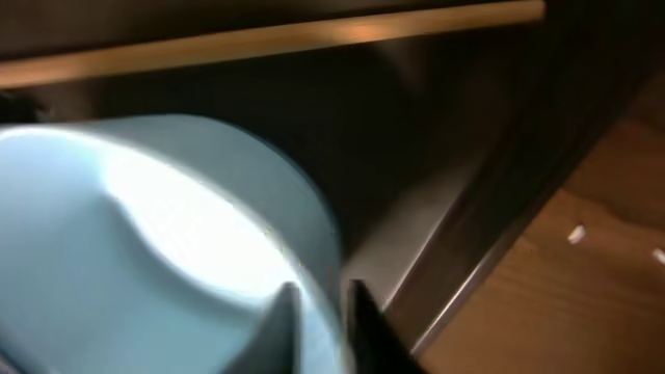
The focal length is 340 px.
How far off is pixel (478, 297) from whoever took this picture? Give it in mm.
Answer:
I'd estimate 127 mm.
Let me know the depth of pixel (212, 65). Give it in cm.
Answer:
It's roughly 10.4 cm from the lens.
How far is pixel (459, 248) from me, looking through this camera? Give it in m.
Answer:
Approximately 0.116 m.
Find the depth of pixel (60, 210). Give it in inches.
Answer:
Roughly 4.5 in from the viewpoint.
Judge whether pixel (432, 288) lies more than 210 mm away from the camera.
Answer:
No.
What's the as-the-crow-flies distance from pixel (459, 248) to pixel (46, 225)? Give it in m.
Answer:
They're about 0.142 m apart.
